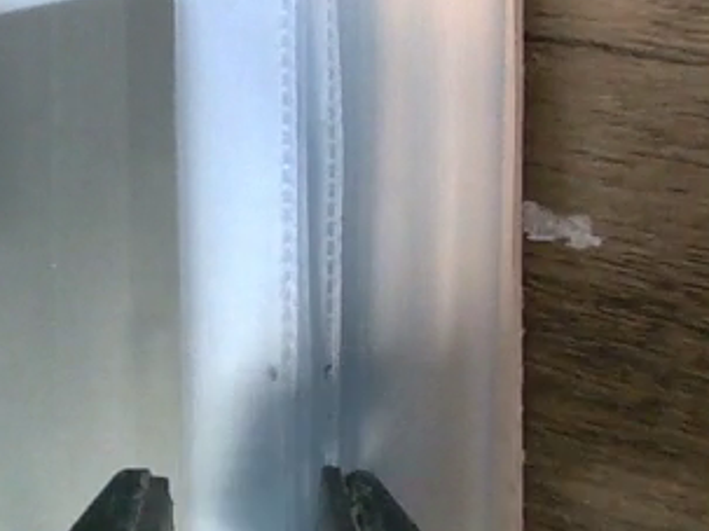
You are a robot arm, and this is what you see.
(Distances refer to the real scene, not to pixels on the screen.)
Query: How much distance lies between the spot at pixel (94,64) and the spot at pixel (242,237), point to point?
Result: 3.0 centimeters
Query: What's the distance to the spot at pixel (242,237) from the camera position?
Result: 10.1 centimeters
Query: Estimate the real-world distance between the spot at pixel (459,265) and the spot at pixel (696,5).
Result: 3.6 centimeters
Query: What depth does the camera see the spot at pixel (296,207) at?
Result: 9.8 centimeters
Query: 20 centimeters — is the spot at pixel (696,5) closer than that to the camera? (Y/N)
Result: Y
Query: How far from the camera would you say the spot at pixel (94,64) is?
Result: 10.8 centimeters
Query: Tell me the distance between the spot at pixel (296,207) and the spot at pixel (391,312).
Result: 1.5 centimeters
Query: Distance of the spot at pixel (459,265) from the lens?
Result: 9.9 centimeters
